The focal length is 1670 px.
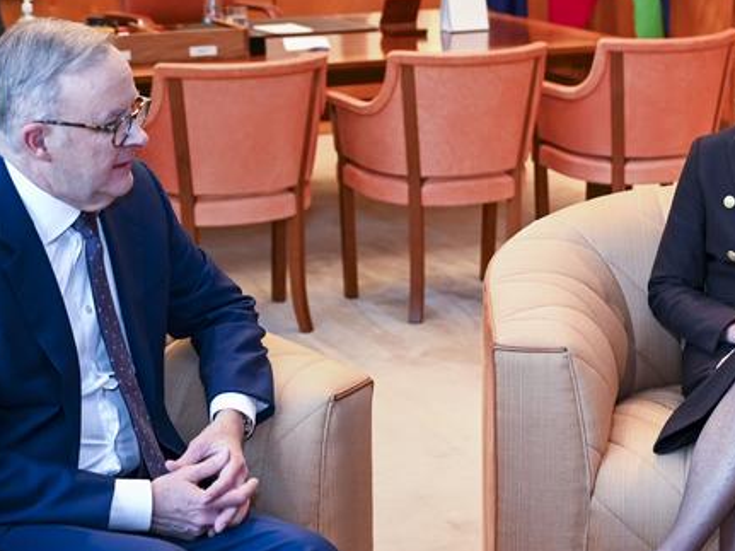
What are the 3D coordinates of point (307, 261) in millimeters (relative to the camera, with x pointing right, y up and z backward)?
(-217, 50, -6080)

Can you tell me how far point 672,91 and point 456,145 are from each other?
2.46 feet

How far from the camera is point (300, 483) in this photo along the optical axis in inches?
106

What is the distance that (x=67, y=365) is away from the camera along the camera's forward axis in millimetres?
2469

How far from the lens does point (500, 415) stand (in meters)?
2.93

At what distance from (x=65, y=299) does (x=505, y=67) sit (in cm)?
290

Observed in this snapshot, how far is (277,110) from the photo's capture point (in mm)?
4991

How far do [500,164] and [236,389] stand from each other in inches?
110

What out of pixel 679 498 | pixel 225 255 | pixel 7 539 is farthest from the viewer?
pixel 225 255

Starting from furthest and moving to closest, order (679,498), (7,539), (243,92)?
(243,92)
(679,498)
(7,539)

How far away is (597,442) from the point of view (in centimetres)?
292

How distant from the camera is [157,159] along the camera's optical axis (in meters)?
5.02

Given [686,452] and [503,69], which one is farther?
[503,69]

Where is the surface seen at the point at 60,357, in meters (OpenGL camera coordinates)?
(-0.45, -0.12, -2.46)

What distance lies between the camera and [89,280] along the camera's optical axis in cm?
254

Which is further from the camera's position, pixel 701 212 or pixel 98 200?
pixel 701 212

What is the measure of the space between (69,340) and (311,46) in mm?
3589

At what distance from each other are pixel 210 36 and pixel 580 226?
8.27 ft

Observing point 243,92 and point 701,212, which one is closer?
point 701,212

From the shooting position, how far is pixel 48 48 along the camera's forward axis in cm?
235

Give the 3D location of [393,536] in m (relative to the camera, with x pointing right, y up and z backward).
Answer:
(0.06, -0.58, -3.72)

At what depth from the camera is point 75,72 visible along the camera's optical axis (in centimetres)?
237

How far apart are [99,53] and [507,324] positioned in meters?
0.95
